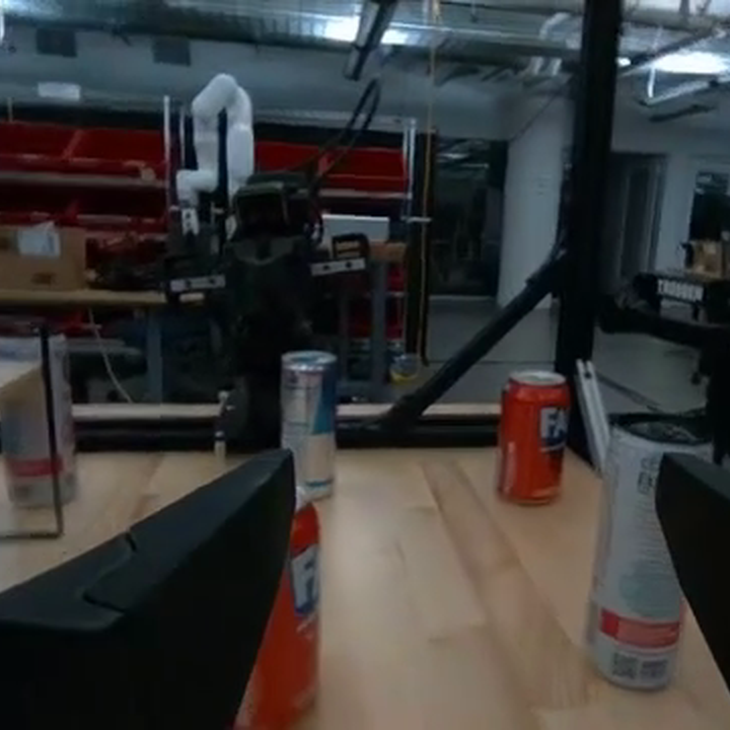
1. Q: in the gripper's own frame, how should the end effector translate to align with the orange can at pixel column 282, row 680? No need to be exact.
84 millimetres to the left, 211 millimetres down
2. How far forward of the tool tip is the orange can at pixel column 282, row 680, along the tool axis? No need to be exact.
167 millimetres
